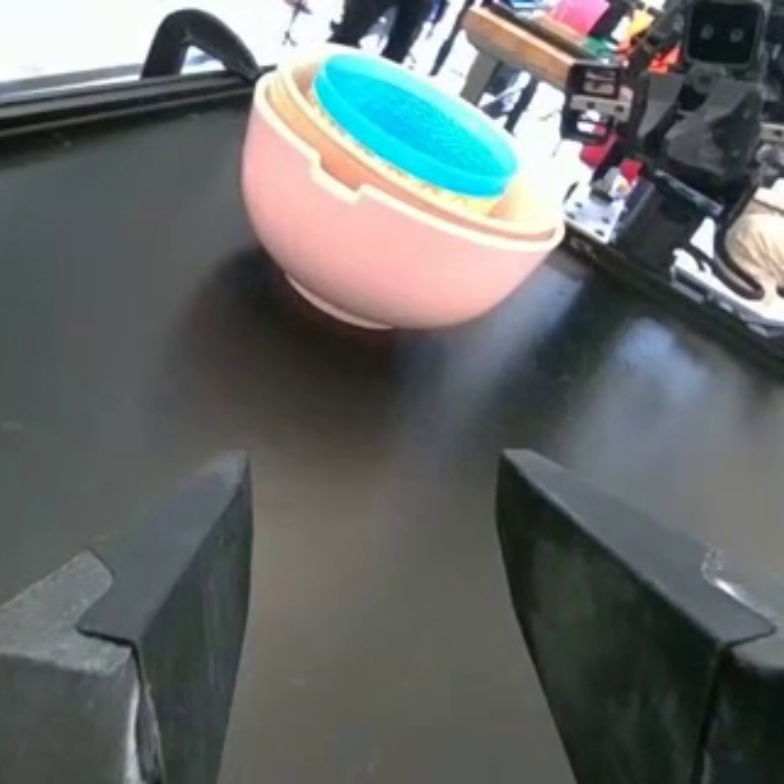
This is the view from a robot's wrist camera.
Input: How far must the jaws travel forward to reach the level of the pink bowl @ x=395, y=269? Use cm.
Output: 27.8
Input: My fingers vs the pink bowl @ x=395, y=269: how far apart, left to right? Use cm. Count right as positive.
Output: 3.5
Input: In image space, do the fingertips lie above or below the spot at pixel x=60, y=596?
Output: above
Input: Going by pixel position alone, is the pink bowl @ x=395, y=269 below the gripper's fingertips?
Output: no
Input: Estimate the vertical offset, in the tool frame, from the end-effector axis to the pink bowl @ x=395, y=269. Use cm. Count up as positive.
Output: -3.8
